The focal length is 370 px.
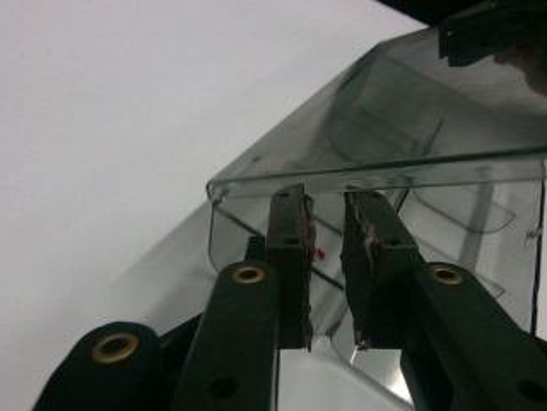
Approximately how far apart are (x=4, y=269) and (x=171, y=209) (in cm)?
7.1

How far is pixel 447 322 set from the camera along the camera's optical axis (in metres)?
0.057

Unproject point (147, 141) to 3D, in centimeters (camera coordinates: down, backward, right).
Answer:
(-3.6, -21.4, -7.1)

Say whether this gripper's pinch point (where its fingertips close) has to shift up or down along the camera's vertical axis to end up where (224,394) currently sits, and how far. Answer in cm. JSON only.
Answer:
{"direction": "down", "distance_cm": 1.8}

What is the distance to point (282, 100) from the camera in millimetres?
269

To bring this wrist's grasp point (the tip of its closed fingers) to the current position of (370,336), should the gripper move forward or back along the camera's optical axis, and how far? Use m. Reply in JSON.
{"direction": "back", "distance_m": 0.033}

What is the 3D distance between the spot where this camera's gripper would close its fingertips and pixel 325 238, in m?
0.087

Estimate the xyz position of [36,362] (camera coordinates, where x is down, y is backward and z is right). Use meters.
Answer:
(0.055, -0.134, -0.083)

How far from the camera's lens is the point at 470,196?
0.239 m

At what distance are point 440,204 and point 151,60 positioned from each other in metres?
0.219

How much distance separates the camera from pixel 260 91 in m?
0.269

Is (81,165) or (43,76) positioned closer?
(81,165)

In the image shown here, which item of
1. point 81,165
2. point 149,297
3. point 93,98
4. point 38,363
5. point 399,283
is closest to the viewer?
point 399,283

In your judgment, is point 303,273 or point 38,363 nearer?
point 303,273

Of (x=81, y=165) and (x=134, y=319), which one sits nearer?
(x=134, y=319)

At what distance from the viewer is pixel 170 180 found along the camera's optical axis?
0.653 ft

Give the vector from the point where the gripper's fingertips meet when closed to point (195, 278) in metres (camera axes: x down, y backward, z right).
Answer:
(0.025, -0.053, -0.049)

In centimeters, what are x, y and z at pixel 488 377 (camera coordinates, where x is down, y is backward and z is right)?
(2.3, -4.7, 2.8)

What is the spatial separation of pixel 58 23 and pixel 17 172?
14.7cm

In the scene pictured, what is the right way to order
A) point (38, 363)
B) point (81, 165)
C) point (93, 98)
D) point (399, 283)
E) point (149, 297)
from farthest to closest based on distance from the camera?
point (93, 98) > point (81, 165) > point (149, 297) > point (38, 363) > point (399, 283)

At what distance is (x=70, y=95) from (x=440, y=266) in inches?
9.06

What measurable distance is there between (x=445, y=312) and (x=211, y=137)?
189 millimetres

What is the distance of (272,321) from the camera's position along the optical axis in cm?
6.1

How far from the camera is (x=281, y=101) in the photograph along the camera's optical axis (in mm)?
267

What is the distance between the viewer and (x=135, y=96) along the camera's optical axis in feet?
0.779

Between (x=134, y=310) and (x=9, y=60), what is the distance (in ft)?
0.614

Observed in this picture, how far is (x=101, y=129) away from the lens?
213mm
